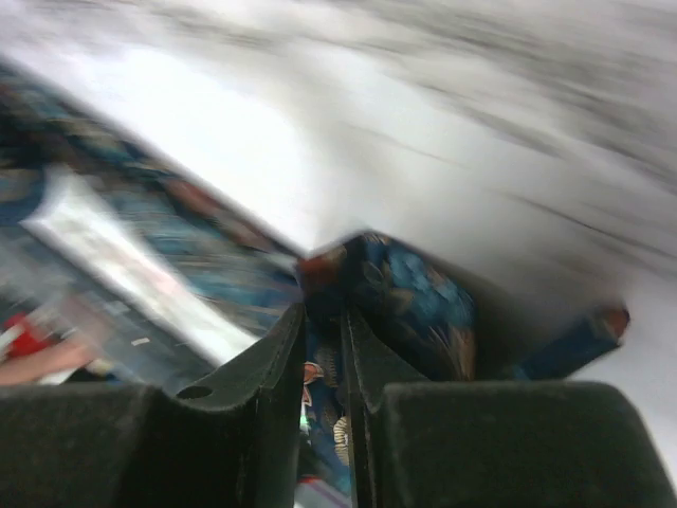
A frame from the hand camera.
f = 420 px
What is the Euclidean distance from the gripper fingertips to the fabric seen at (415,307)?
About 4.2 centimeters.
